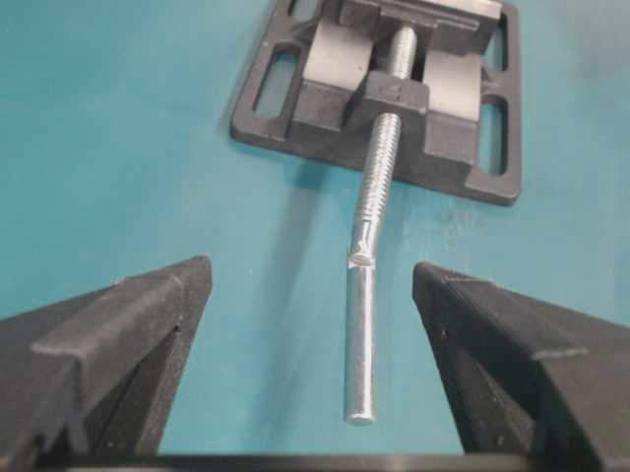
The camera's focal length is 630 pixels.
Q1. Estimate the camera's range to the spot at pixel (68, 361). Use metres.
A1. ~0.090 m

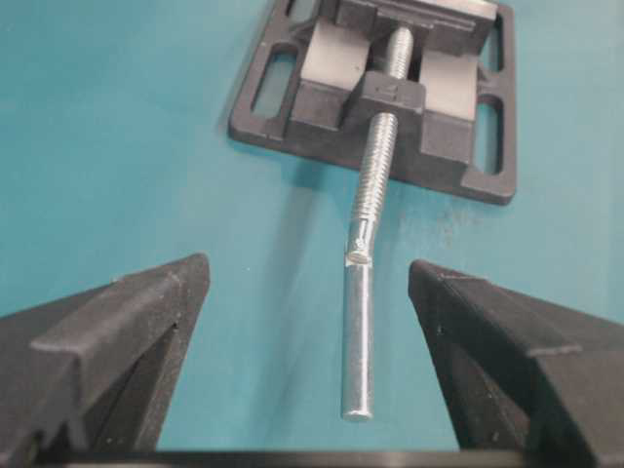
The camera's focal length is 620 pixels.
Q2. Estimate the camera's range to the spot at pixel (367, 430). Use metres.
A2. ~0.269 m

